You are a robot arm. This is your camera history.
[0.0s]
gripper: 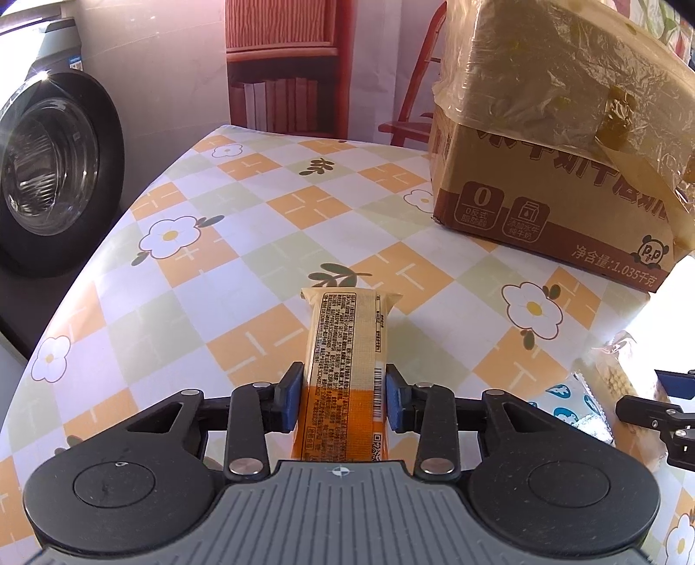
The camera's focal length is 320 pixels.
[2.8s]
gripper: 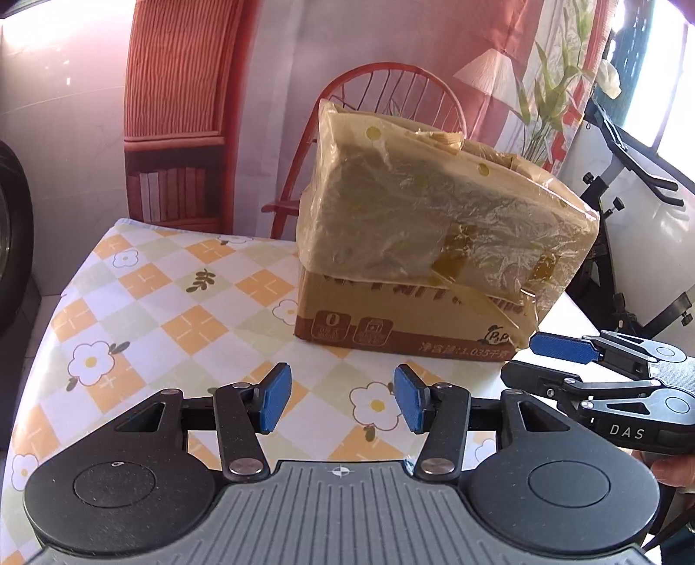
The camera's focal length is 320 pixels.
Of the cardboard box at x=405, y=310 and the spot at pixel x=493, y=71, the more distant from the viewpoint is the spot at pixel x=493, y=71.
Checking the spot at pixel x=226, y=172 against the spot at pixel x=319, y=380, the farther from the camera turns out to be the spot at pixel x=226, y=172.
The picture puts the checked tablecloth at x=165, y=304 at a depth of 33.4cm.
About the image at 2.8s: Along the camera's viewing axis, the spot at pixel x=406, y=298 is 30.5cm out.
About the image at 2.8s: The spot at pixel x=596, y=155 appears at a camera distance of 104.8cm.
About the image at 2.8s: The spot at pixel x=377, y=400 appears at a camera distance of 31.1cm.
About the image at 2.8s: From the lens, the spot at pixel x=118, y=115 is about 59.4cm away.
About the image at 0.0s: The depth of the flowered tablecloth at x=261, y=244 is 23.9cm.
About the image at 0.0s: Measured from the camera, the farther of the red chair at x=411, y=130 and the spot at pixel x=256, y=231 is the red chair at x=411, y=130.
